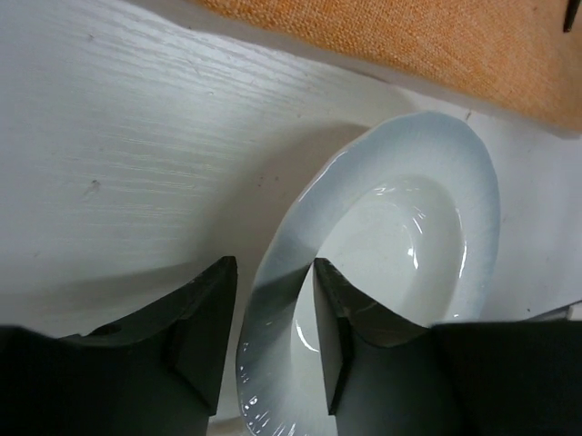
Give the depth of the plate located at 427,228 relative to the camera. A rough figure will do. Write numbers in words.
Eight inches.
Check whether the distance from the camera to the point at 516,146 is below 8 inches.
No.
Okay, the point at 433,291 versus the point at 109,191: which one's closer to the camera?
The point at 109,191.
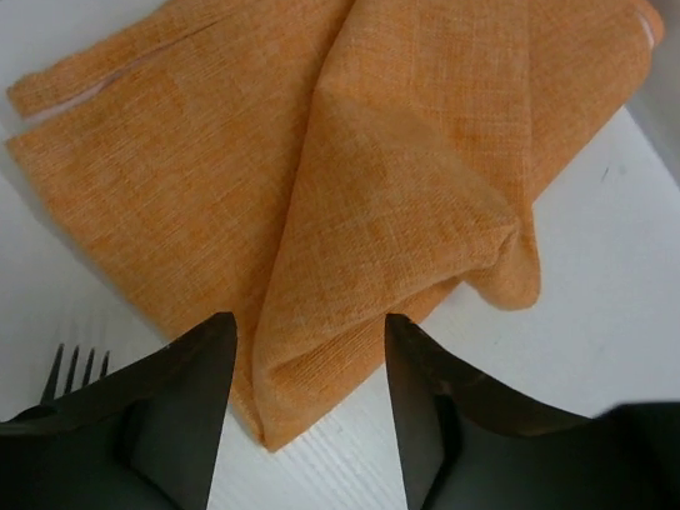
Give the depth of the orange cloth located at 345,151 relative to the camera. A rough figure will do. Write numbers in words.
Nine inches.
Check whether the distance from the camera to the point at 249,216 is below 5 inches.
No.
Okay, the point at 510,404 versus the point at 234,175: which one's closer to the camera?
The point at 510,404.
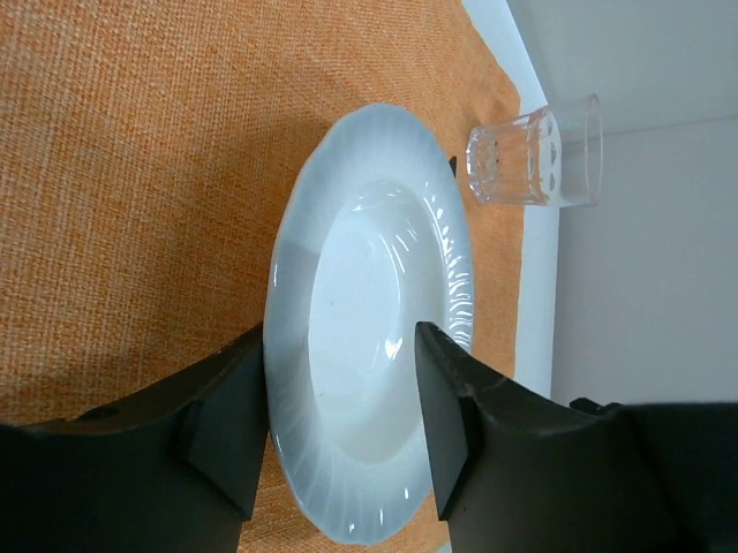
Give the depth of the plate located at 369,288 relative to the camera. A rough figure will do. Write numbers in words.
Nine inches.
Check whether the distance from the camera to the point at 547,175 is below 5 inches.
No.
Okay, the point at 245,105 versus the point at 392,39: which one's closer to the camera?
The point at 245,105.
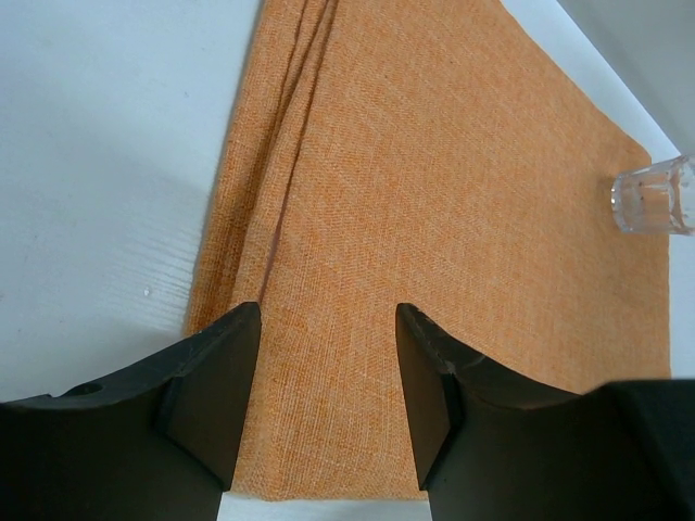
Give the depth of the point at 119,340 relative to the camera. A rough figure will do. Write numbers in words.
Seven inches.
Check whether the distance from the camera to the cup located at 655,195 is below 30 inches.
Yes.
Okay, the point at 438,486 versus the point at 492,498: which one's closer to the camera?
The point at 492,498.
